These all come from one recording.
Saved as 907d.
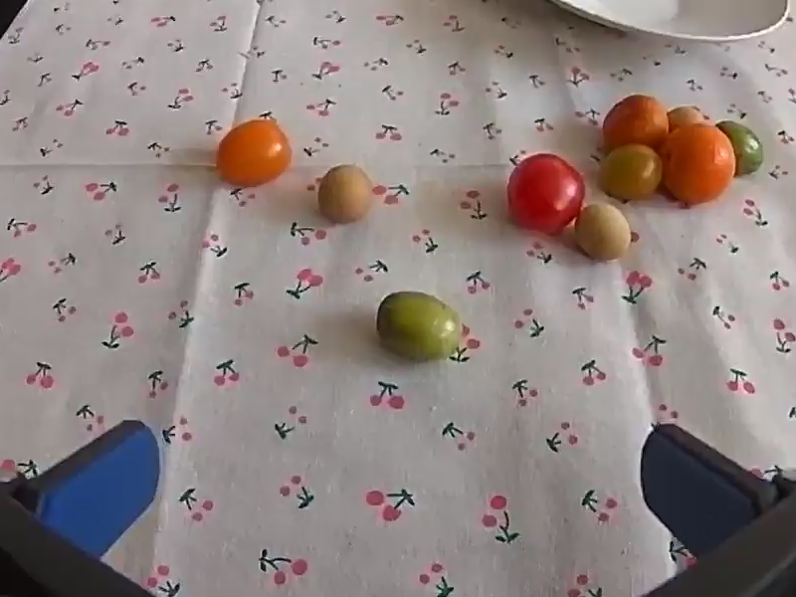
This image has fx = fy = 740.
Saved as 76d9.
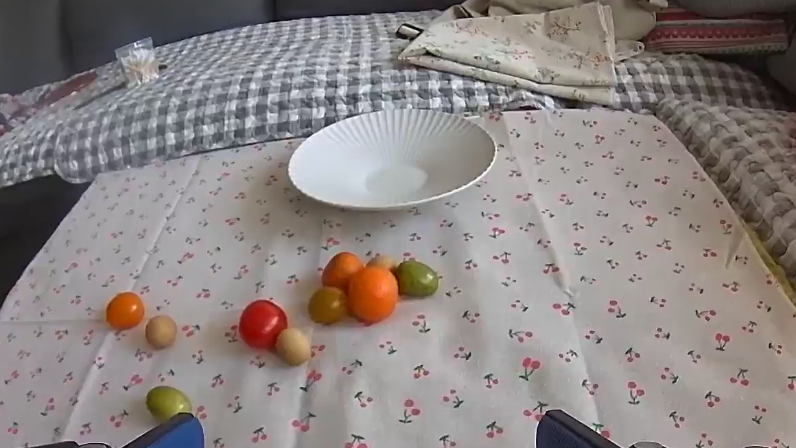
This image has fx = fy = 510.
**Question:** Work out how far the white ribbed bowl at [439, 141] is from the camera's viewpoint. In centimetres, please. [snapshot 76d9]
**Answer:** The camera is 55.0 centimeters from the white ribbed bowl at [439, 141].

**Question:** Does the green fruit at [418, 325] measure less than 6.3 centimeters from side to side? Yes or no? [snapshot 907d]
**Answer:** yes

